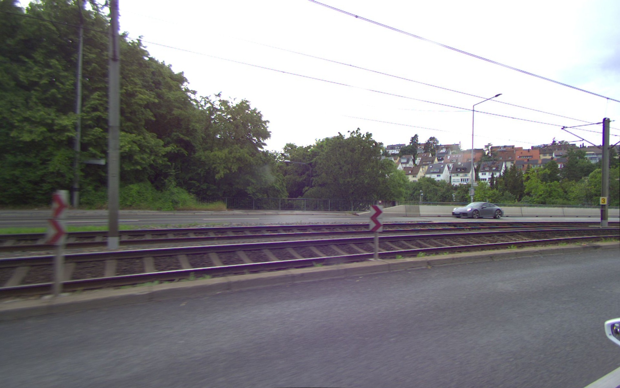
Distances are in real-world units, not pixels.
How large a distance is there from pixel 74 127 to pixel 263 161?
12.4 metres

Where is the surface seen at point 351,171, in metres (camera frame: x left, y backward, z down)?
(-3.92, -31.86, -2.42)

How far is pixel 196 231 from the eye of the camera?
10992mm

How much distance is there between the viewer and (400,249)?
8299mm

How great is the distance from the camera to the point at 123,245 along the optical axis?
749 cm

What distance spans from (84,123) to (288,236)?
64.2ft

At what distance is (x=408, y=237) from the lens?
10369 mm

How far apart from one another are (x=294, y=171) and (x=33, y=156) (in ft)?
85.9

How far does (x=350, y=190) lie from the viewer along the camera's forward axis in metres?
29.7

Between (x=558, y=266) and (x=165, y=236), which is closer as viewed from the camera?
(x=558, y=266)

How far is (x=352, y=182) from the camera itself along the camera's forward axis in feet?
97.9

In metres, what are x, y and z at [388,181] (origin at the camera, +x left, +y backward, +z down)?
(-7.22, -30.25, -1.38)

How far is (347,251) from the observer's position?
8.25 m

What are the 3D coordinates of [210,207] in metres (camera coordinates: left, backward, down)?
(7.25, -22.62, 0.77)

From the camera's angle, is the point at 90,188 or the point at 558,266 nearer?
the point at 558,266

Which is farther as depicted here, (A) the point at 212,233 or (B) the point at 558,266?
(A) the point at 212,233

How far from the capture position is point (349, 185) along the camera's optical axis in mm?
27958

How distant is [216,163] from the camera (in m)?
23.4

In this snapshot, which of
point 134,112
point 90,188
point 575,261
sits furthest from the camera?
point 134,112

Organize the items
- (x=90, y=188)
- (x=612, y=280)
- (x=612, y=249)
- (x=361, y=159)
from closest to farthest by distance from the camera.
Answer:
(x=612, y=280) < (x=612, y=249) < (x=90, y=188) < (x=361, y=159)

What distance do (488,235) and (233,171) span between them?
19.8m

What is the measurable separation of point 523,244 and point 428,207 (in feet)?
61.7

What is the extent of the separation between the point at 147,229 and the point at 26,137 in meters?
12.5
